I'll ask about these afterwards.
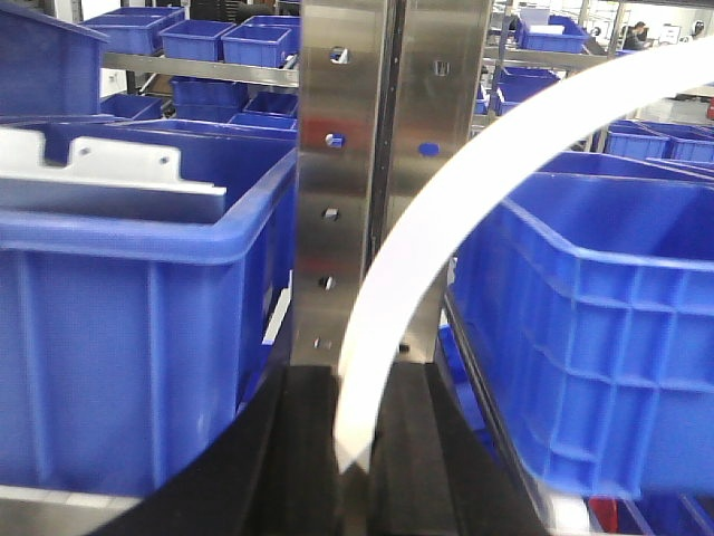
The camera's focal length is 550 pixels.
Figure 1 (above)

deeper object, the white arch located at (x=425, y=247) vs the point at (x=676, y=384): the point at (x=676, y=384)
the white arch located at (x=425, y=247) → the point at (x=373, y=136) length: 24.0 cm
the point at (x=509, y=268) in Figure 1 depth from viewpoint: 45.0 cm
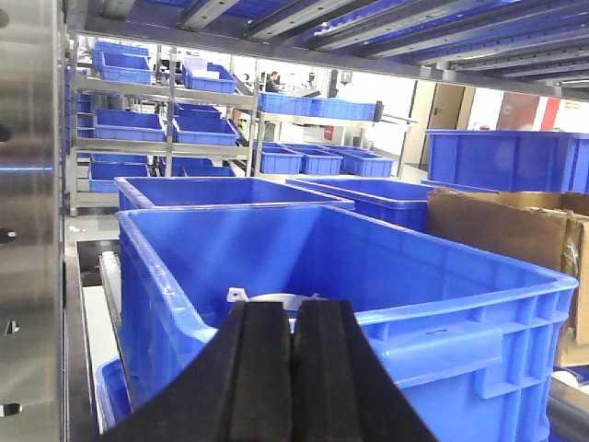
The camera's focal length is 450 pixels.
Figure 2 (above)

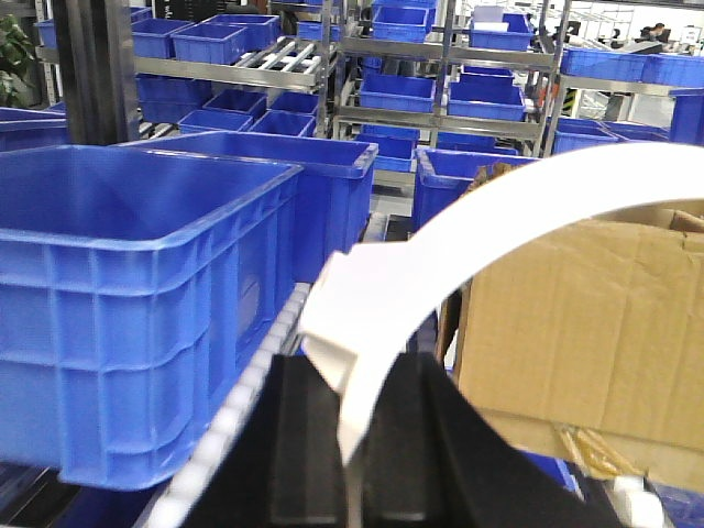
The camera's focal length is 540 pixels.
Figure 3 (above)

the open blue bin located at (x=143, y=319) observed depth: 31.3 cm
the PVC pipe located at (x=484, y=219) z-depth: 10.4 cm
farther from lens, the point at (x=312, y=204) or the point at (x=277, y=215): the point at (x=312, y=204)
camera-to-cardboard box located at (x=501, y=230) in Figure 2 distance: 68.4 cm
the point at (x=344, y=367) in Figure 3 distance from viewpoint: 9.4 cm
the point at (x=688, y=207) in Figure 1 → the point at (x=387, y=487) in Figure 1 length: 78.0 cm
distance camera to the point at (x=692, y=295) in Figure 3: 36.3 cm
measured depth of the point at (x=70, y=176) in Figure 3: 70.6 cm
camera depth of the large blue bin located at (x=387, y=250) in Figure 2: 58.3 cm
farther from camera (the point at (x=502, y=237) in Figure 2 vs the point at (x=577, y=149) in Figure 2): the point at (x=577, y=149) in Figure 2
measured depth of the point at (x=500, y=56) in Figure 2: 105.7 cm
